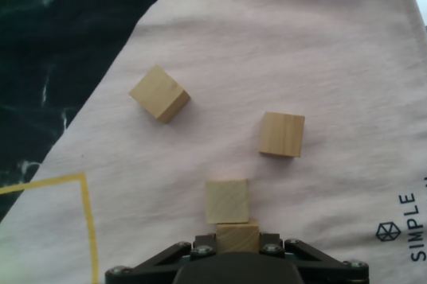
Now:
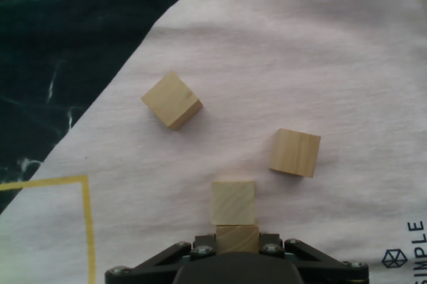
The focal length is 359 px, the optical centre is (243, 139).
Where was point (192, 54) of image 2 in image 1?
[176, 49]
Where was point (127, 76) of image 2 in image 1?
[115, 75]
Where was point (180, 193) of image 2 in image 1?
[174, 183]
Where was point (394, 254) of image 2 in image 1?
[387, 227]
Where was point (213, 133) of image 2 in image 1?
[202, 123]
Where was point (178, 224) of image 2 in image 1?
[174, 213]
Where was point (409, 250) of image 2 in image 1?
[401, 223]
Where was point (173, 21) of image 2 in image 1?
[155, 18]
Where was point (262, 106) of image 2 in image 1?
[247, 93]
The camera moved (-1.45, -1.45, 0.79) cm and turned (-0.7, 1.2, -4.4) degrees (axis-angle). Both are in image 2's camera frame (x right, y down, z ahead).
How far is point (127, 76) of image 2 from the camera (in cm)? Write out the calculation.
Match in image 1: (115, 75)
Lens distortion: small
With the camera's turn undone = (115, 75) rotated by (0.7, -1.2, 4.4) degrees = (112, 60)
Parallax in y = 60 − 76 = -16 px
Pixels from centre = 60 − 139 = -79 px
Depth = (focal length × move down − pixels from centre × move ahead) / parallax = (359 × (-1.45) − (-79) × 0.79) / (-16) = (-520.55 − (-62.41)) / (-16) = -458.14 / (-16) = 28.6 cm
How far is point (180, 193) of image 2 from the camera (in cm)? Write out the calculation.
Match in image 1: (174, 183)
Lens distortion: small
With the camera's turn undone = (174, 183) rotated by (0.7, -1.2, 4.4) degrees = (163, 173)
Parallax in y = 173 − 193 = -20 px
Pixels from centre = 173 − 139 = 34 px
Depth = (focal length × move down − pixels from centre × move ahead) / parallax = (359 × (-1.45) − 34 × 0.79) / (-20) = (-520.55 − 26.86) / (-20) = -547.41 / (-20) = 27.4 cm
